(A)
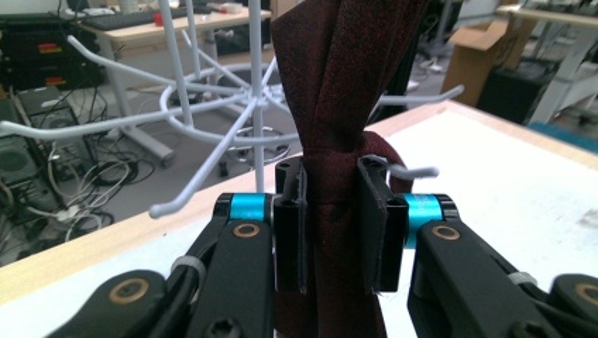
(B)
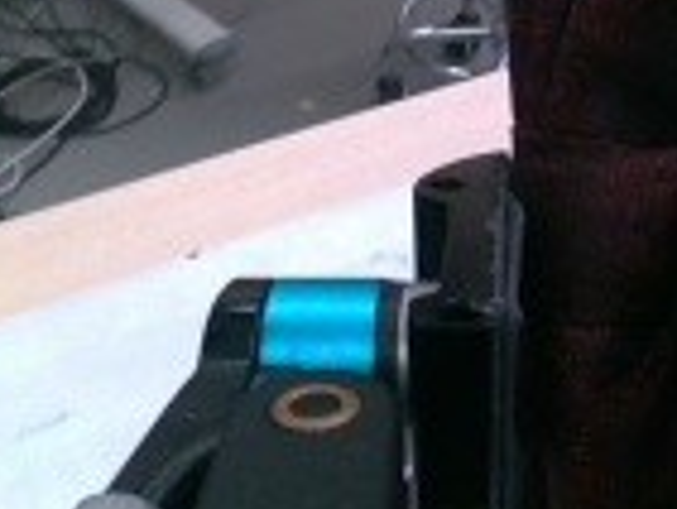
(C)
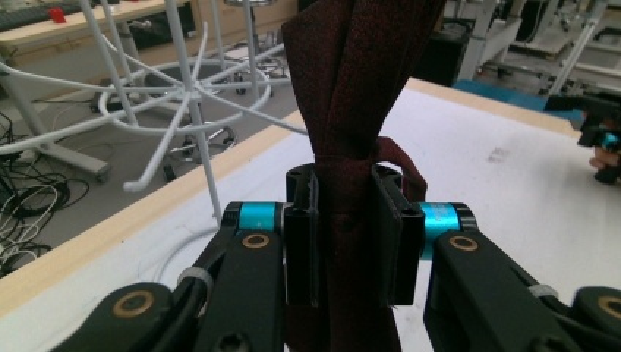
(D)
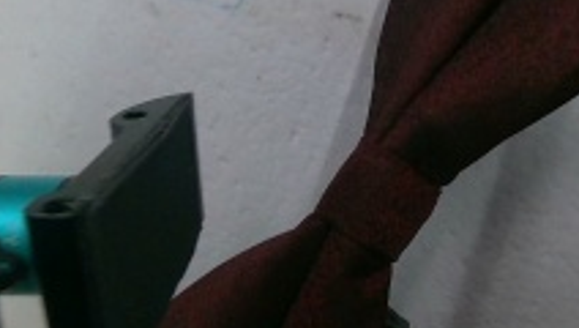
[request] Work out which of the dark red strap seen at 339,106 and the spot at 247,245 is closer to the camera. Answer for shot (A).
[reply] the spot at 247,245
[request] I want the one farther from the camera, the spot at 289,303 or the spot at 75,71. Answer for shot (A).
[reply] the spot at 75,71
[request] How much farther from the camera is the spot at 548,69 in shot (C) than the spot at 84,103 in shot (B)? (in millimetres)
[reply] 976 mm
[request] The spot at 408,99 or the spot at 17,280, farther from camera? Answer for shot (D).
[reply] the spot at 408,99
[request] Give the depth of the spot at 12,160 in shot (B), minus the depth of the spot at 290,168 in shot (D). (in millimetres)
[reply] 1392 mm
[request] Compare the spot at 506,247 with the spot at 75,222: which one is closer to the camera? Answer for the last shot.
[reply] the spot at 75,222
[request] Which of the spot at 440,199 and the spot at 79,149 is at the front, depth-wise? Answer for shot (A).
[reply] the spot at 440,199
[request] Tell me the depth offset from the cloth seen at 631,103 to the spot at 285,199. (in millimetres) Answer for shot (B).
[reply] about 298 mm
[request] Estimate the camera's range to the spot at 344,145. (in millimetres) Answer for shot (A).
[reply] about 95 mm
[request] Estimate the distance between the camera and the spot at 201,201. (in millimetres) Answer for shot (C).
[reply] about 412 mm
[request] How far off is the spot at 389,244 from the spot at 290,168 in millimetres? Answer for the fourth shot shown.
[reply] about 35 mm
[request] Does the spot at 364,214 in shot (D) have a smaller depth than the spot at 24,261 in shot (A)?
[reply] yes
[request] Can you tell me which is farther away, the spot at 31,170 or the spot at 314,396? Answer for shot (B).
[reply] the spot at 31,170
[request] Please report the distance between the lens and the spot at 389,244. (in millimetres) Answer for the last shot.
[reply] about 108 mm
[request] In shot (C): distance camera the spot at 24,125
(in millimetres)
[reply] about 1691 mm
